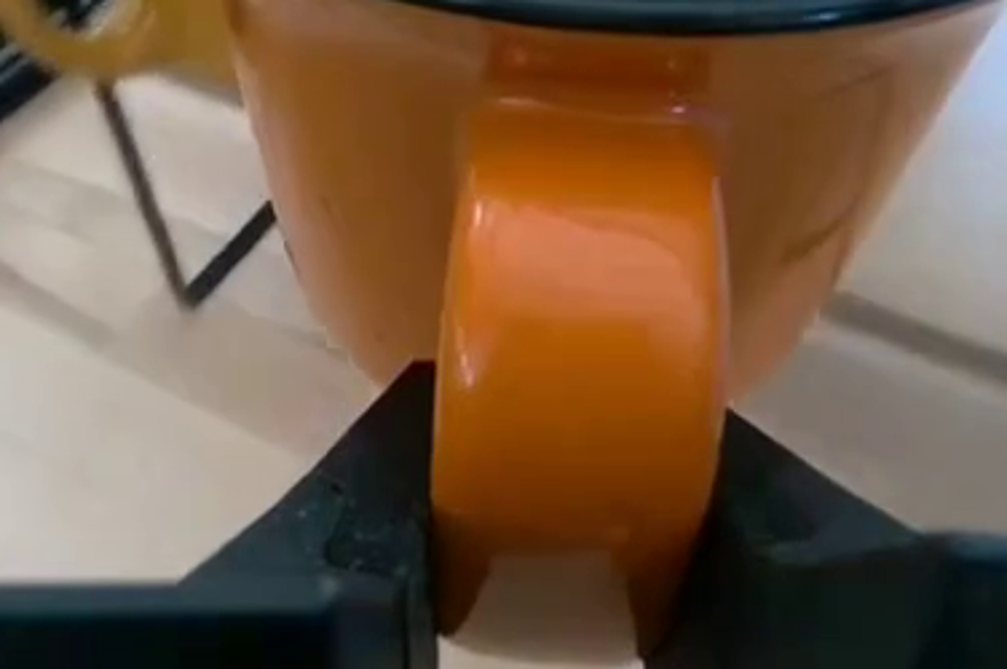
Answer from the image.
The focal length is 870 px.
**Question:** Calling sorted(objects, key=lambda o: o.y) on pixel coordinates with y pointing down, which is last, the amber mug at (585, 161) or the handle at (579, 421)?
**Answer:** The handle.

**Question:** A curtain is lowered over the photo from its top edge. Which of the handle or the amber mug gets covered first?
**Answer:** The amber mug.

